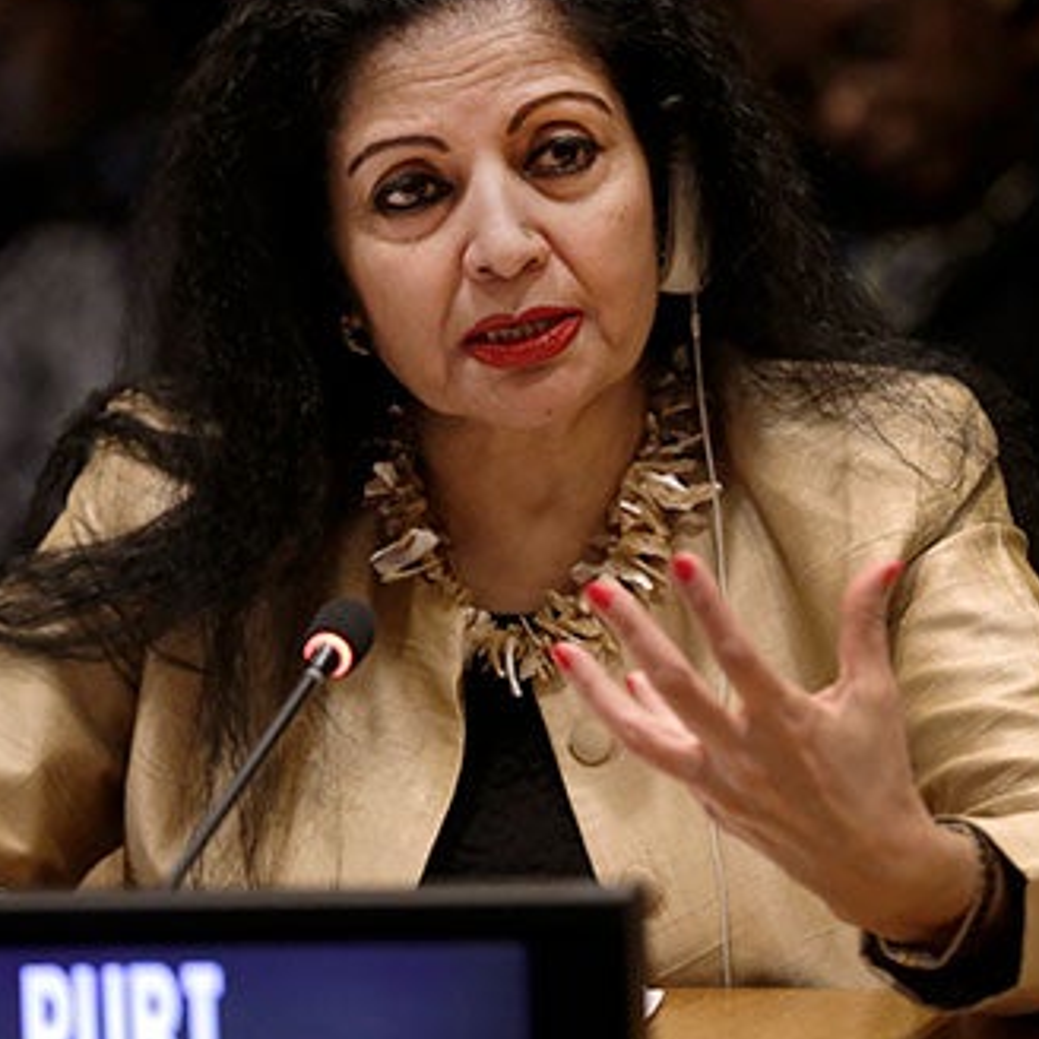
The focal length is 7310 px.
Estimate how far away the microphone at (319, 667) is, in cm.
457.0
